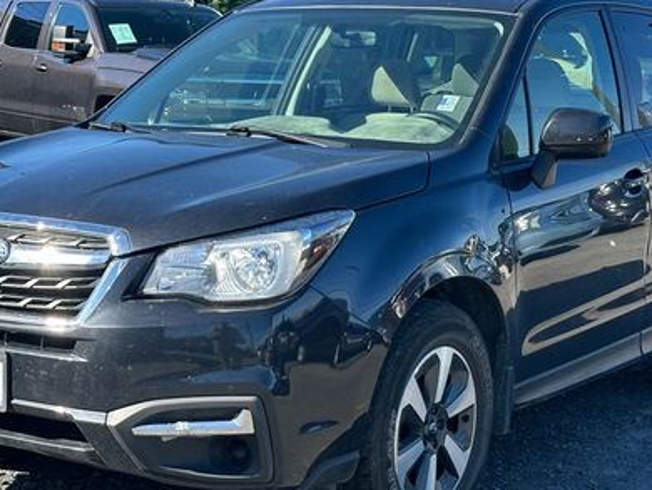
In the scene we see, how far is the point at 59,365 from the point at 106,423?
21 centimetres

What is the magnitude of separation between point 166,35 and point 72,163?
27.6 ft

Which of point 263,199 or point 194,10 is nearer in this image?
point 263,199

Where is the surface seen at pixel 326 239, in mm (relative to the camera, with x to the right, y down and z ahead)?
(2, -15, 3668)

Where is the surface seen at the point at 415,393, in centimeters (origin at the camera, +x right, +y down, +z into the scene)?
(28, 47, 399)

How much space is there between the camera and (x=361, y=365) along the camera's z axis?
145 inches

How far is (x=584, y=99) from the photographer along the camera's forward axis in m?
5.12

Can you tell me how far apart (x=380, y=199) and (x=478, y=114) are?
787 millimetres

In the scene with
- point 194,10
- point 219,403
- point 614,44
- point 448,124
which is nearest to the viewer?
point 219,403

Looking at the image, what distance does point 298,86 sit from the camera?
4953mm

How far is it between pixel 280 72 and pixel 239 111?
0.94 ft

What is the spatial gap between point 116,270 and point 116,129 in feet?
4.95

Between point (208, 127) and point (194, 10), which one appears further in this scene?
point (194, 10)

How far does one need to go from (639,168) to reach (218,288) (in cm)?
237

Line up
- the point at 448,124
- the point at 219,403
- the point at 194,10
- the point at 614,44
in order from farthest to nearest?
the point at 194,10 → the point at 614,44 → the point at 448,124 → the point at 219,403

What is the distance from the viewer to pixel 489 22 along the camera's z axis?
488cm

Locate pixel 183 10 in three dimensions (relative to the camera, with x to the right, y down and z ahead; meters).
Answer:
(-1.46, -2.38, 12.72)

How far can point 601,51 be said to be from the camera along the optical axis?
5.35 metres

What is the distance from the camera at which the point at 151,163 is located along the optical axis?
13.6 ft

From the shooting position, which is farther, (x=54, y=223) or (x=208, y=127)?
(x=208, y=127)

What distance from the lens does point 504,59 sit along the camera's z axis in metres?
4.68

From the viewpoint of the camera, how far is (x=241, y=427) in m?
3.52

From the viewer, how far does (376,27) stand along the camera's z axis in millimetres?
5023
